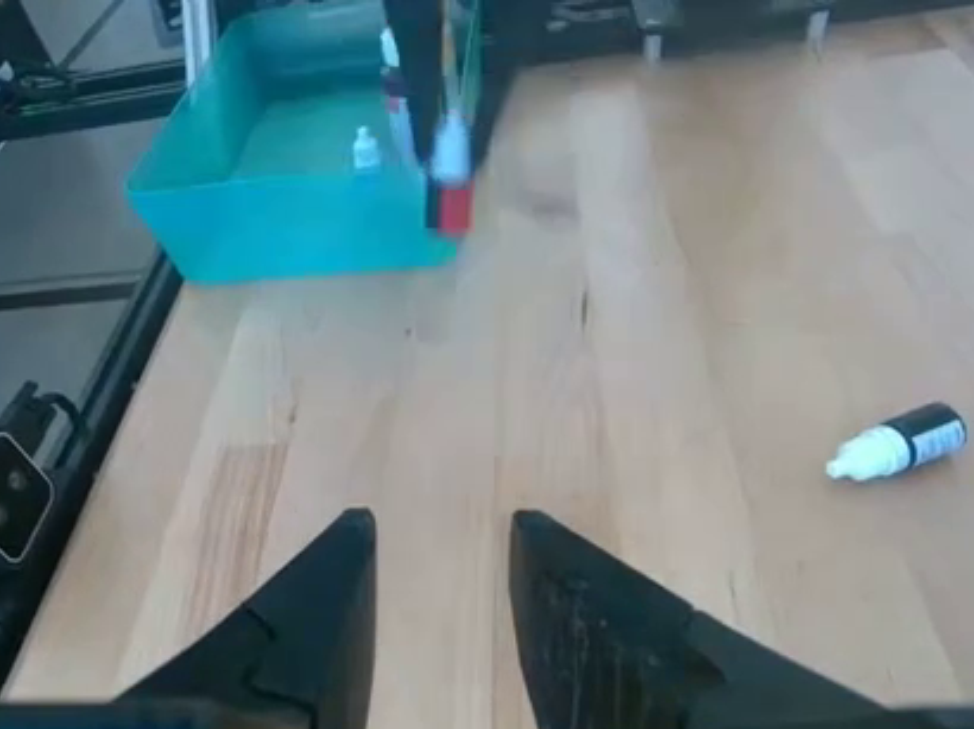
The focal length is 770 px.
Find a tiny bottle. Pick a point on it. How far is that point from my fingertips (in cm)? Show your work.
Where the fingertips would meet: pixel (449, 552), depth ≈ 10.9 cm
Tiny bottle: pixel (915, 438), depth ≈ 27.5 cm
Forward = object depth - fingertip depth = 27.5 - 10.9 = 16.6 cm
Right of the fingertips ≈ 18.5 cm
Down from the fingertips ≈ -1.2 cm
Distance = √(forward² + right² + down²) = √(16.6² + 18.5² + (-1.2)²) = 24.9 cm
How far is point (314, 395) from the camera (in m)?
0.374
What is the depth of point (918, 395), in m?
0.306
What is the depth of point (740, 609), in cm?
26.0
